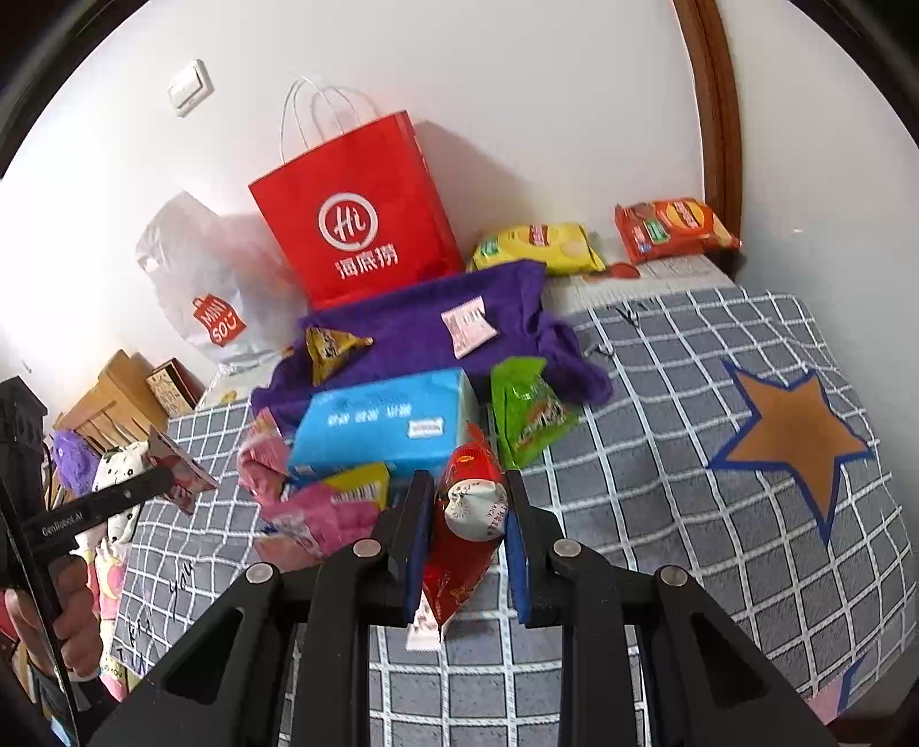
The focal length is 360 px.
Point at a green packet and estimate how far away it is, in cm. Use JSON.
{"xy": [531, 416], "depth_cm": 25.9}
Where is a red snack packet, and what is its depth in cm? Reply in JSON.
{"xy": [470, 509], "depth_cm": 9.6}
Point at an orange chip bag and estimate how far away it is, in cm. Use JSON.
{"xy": [681, 226], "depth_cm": 42.1}
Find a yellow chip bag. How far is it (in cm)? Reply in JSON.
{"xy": [560, 245], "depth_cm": 45.3}
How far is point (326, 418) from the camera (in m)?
0.290
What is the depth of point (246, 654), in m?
0.039
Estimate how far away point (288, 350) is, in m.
0.534
